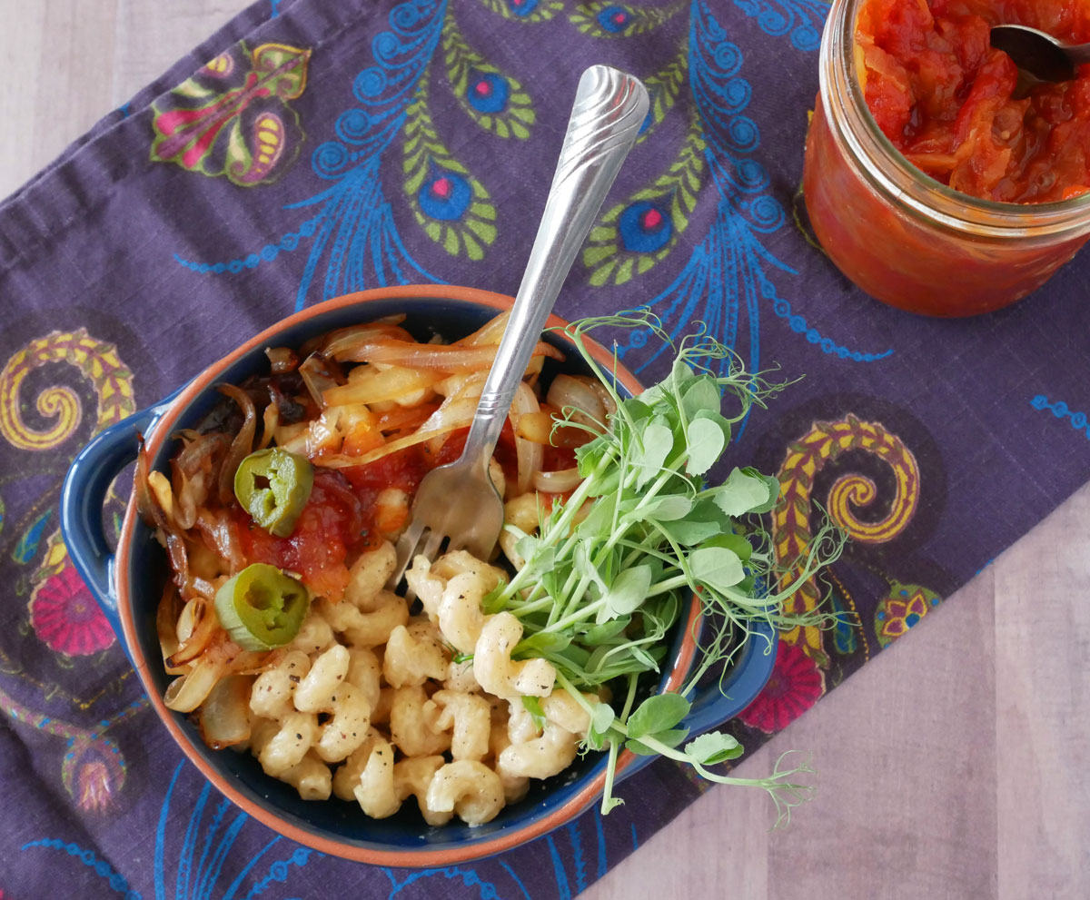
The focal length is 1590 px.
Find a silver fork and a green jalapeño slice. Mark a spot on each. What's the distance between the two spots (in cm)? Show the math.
Silver fork: at (549, 266), depth ≈ 43.8 cm
Green jalapeño slice: at (262, 607), depth ≈ 44.2 cm
Offset in the image plane ≈ 12.4 cm
Depth offset = 44.2 − 43.8 = 0.4 cm
Total distance = √(offset in the image plane² + depth offset²) = √(12.4² + 0.4²) = 12.4 cm
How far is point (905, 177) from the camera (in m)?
0.444
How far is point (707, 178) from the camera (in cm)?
52.5
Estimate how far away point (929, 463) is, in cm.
51.3
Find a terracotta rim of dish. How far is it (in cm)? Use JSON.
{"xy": [171, 716], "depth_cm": 43.8}
